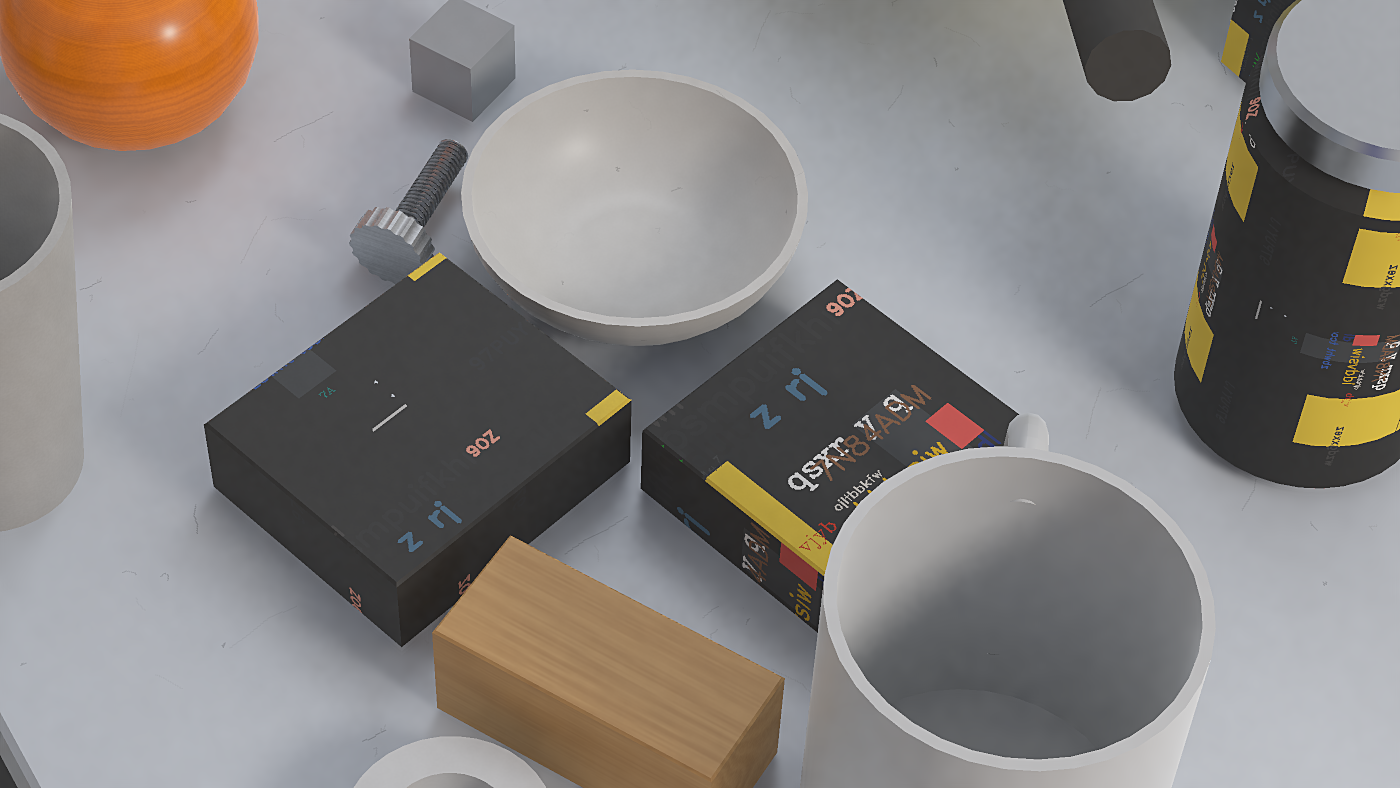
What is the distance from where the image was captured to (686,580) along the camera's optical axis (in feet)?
2.623

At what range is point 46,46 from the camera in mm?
843

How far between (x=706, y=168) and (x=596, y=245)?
0.137 ft

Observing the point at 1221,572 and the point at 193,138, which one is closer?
the point at 1221,572

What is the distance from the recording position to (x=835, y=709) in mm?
673

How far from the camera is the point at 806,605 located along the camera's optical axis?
785 millimetres

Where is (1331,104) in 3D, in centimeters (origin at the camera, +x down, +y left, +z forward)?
(-7.2, -15.7, 72.8)

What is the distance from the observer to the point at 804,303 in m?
0.863

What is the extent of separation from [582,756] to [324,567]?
3.73 inches

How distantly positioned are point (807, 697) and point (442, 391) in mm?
130

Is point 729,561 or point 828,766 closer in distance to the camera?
point 828,766

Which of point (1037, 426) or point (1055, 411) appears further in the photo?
point (1055, 411)

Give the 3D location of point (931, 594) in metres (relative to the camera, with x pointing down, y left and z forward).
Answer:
(0.050, -0.058, 0.738)

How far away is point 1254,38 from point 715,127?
0.174 metres

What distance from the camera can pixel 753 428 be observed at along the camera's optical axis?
797mm

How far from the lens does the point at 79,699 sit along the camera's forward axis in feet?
2.524

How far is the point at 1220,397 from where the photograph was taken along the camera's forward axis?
31.89 inches

